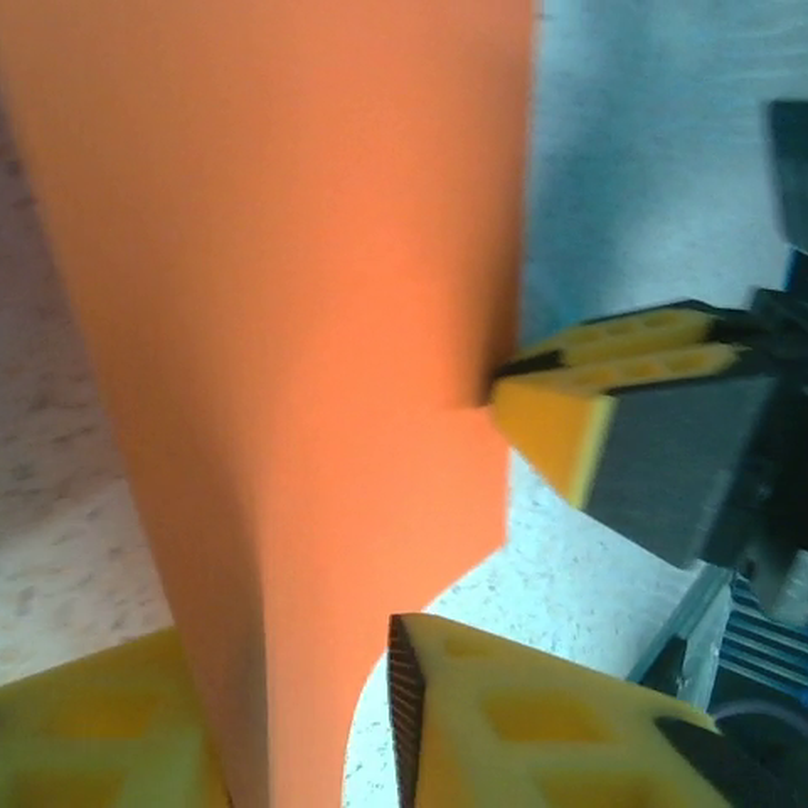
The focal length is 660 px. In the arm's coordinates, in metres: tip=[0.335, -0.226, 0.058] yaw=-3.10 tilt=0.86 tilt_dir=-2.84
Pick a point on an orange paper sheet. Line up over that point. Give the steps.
Orange paper sheet: pixel (276, 184)
Going straight down, the gripper lands at: (143, 544)
Error right in the picture ≈ 0.034 m
Error up in the picture ≈ 0.065 m
Picture right, in the arm's axes = (cos(yaw), sin(yaw)) = (cos(-3.10), sin(-3.10)) = (-0.999, -0.042)
Picture up, in the arm's axes = (-sin(yaw), cos(yaw)) = (0.042, -0.999)
Move = error right × picture right + error up × picture up = 0.034 × (-0.999, -0.042) + 0.065 × (0.042, -0.999) = (-0.031, -0.066) m
Goal = tip + move = (0.335, -0.226) + (-0.031, -0.066) = (0.304, -0.292) m
Distance to move = √((-0.031)² + (-0.066)²) = 0.073 m
Lined up already (within 0.02 m)? 0.073 ≥ 0.02, so no
